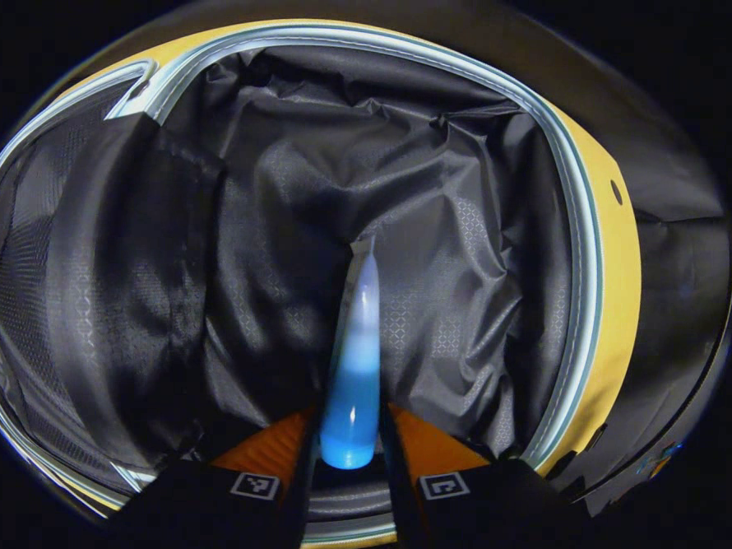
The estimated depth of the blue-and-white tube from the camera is 106 millimeters.
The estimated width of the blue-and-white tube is 20 millimeters.
